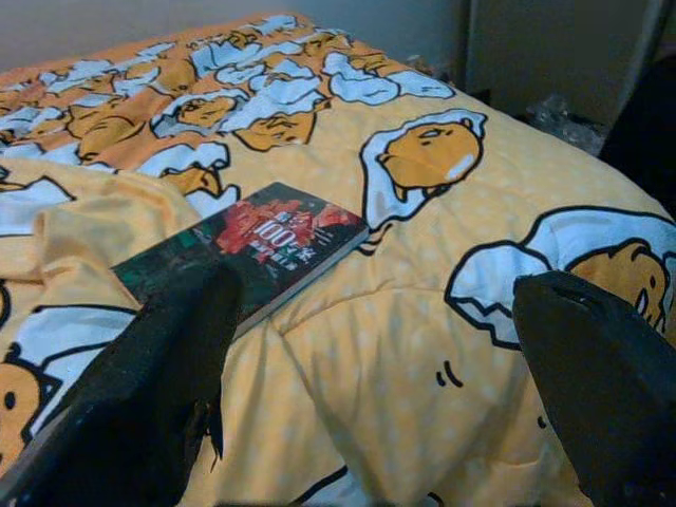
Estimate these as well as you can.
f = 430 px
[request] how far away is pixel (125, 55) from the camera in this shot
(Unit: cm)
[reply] 115.2 centimeters
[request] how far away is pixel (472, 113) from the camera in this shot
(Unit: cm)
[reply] 57.2 centimeters
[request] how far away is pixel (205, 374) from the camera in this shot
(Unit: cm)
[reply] 7.9 centimeters
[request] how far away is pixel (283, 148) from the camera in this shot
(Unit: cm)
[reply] 56.1 centimeters
